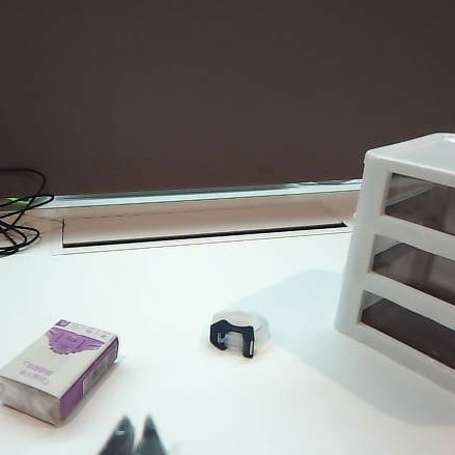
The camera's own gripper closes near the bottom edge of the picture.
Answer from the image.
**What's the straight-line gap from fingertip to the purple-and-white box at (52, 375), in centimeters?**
24.5cm

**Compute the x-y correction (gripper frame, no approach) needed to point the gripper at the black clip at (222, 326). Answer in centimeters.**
3.9cm to the right, 16.9cm down

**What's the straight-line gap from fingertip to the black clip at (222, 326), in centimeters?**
30.4cm

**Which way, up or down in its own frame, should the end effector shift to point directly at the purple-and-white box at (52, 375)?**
down

